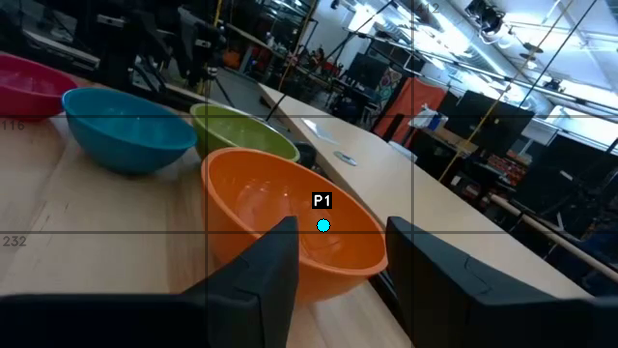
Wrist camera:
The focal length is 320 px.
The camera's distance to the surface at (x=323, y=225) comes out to 413 mm.
